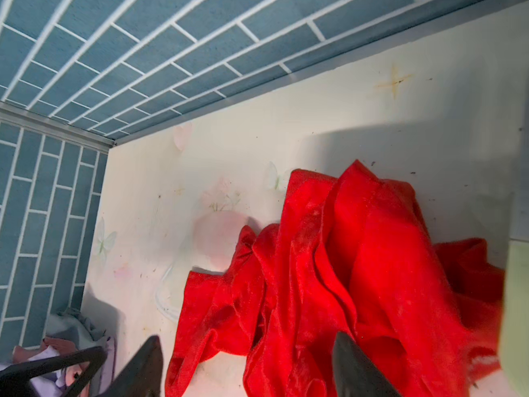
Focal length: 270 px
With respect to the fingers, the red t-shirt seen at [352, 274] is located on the right.
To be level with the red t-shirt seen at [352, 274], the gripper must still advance 0.075 m.
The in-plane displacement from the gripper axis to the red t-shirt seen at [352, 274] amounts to 0.074 m to the right and 0.040 m down.
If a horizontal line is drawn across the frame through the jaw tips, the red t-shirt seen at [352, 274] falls above it.
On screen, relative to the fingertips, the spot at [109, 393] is lower.
